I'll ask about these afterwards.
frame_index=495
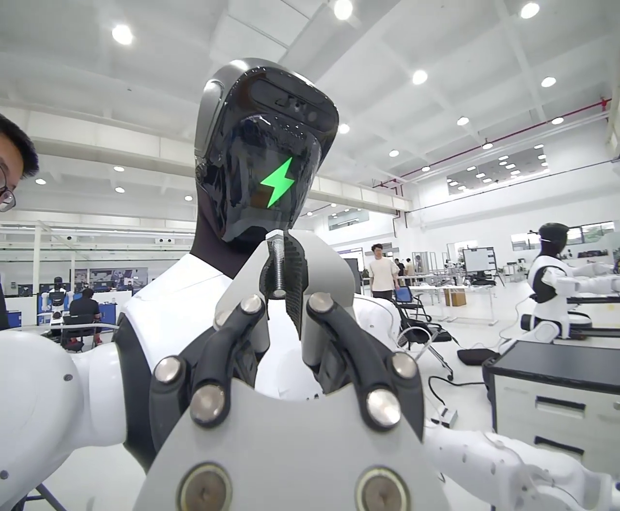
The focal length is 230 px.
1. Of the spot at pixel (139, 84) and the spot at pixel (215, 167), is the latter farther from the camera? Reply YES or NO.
NO.
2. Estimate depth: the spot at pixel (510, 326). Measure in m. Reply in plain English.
The camera sees the spot at pixel (510, 326) at a depth of 3.35 m.
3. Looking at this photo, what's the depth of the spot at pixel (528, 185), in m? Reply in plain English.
Relative to the camera, the spot at pixel (528, 185) sits at a depth of 5.41 m.
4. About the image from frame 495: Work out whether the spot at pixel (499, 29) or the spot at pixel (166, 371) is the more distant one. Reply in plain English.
From the camera's viewpoint, the farther of the spot at pixel (499, 29) and the spot at pixel (166, 371) is the spot at pixel (499, 29).
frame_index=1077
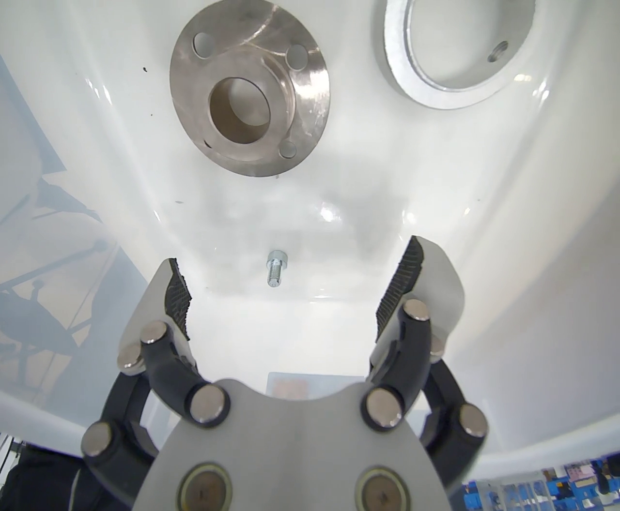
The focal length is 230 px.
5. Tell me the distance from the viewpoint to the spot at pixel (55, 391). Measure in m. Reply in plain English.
The camera sees the spot at pixel (55, 391) at a depth of 0.07 m.
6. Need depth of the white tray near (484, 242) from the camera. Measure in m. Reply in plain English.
In this image, the depth of the white tray near (484, 242) is roughly 0.13 m.
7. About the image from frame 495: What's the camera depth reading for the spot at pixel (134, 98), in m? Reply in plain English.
The camera's distance to the spot at pixel (134, 98) comes out to 3.80 m.
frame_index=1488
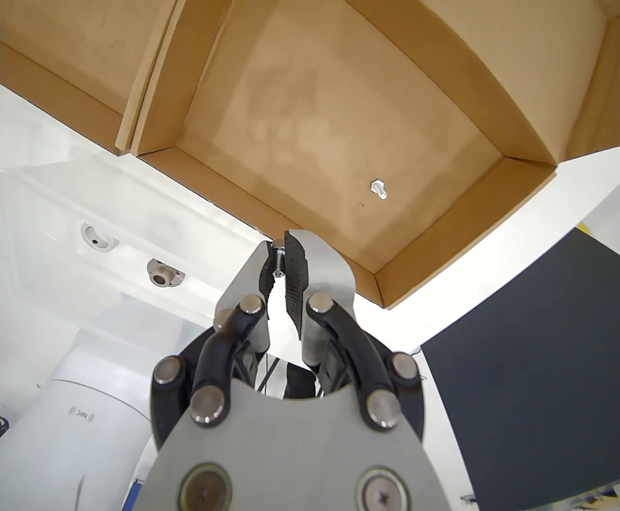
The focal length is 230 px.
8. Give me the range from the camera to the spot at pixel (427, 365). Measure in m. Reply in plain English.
The spot at pixel (427, 365) lies at roughly 1.00 m from the camera.
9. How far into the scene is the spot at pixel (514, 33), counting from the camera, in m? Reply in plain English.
The picture puts the spot at pixel (514, 33) at a depth of 0.15 m.
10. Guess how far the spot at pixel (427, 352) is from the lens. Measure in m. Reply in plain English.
The z-distance from the camera to the spot at pixel (427, 352) is 1.03 m.
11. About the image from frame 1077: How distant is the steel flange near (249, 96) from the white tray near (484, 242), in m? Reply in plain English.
The straight-line distance between the white tray near (484, 242) and the steel flange near (249, 96) is 0.14 m.
